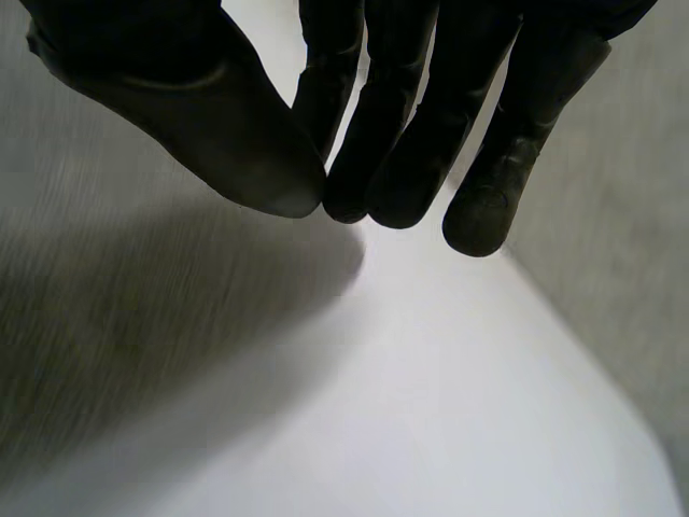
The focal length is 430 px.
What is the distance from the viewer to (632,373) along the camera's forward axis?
594 mm

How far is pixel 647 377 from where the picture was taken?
582mm

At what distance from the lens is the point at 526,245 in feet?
2.032

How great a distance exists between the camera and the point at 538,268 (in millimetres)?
618

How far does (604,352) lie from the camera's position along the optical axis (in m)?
0.606

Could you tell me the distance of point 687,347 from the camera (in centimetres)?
54.3

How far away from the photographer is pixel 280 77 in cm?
50.4
